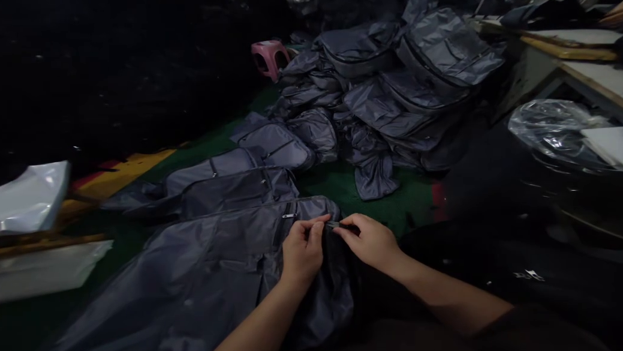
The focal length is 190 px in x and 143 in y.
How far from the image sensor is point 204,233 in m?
0.501

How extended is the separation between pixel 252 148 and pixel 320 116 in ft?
1.593

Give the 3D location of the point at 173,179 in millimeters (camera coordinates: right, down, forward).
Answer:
(-730, 21, 1172)

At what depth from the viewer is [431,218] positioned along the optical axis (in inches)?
35.32

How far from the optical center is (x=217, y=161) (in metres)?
1.179

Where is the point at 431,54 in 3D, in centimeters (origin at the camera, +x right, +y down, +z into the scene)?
(53.1, -71.3, 71.6)

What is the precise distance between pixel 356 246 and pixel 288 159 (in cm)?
88.5

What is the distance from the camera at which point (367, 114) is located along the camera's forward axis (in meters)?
0.940

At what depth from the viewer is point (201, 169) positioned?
115.0 cm

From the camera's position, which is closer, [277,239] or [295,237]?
[295,237]

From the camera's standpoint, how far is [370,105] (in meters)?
0.928

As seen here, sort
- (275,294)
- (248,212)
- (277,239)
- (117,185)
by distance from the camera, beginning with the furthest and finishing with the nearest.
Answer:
(117,185) > (248,212) > (277,239) > (275,294)

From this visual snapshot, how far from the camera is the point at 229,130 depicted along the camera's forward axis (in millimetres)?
1474

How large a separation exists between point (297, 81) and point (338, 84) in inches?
17.90

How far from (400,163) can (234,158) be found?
0.966 metres

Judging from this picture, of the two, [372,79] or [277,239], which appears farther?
[372,79]

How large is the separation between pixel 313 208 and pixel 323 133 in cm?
85.1

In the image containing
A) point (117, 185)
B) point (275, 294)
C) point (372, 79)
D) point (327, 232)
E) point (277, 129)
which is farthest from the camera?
point (117, 185)

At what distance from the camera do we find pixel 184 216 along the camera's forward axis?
923 mm

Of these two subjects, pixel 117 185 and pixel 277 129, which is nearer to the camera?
pixel 277 129

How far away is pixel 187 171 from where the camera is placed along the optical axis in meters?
1.162

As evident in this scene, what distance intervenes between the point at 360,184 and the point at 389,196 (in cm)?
18.6

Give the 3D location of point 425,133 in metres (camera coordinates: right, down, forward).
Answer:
(0.632, -0.308, 0.941)
